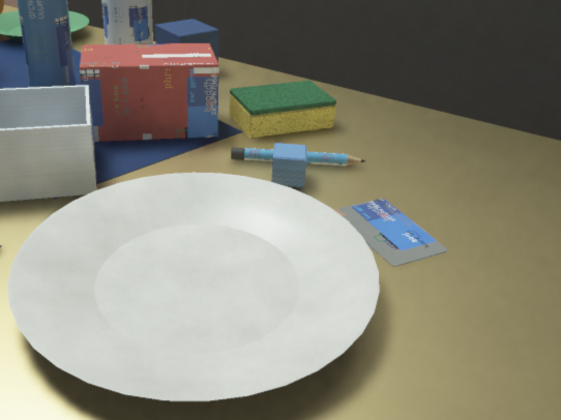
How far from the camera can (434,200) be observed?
558 millimetres

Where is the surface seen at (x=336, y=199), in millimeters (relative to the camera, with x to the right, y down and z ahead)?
(50, -10, 548)

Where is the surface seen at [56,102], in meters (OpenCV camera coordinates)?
(-0.207, -0.099, 0.563)

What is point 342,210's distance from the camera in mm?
530

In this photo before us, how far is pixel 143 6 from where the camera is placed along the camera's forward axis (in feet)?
2.642

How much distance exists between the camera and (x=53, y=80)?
0.693 meters

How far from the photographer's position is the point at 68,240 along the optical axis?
1.454 ft

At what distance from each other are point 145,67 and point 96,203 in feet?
0.542

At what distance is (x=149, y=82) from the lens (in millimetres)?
589

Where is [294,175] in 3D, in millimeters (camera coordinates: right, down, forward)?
(12, -31, 552)

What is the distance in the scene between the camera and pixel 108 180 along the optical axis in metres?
0.548

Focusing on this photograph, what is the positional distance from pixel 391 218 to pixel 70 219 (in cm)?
25.9

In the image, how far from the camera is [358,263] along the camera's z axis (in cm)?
43.6

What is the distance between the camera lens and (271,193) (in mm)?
510
